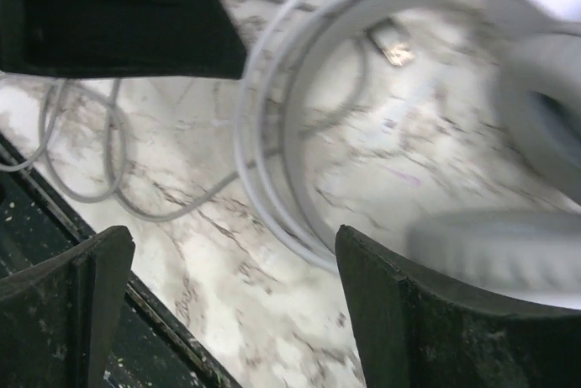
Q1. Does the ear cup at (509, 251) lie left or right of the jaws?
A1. right

